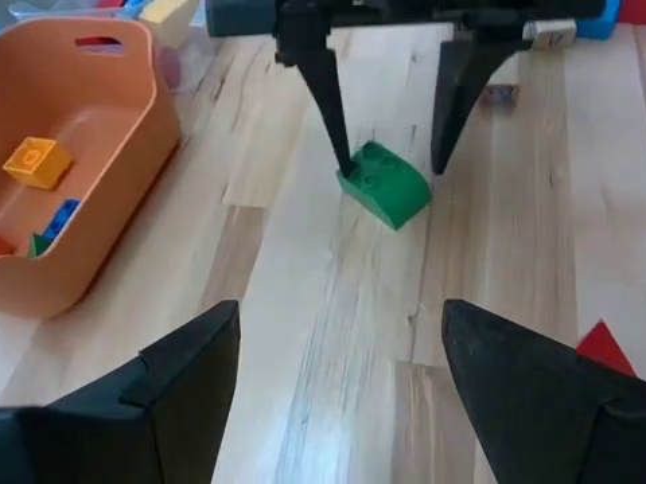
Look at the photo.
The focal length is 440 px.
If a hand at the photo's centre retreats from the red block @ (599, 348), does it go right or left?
Left.

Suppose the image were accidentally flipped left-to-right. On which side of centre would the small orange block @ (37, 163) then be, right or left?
Right.

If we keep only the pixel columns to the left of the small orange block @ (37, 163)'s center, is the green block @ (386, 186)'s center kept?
No.

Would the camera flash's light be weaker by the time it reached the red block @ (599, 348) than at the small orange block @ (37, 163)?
No.

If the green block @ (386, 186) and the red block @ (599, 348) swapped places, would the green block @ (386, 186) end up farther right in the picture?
Yes.

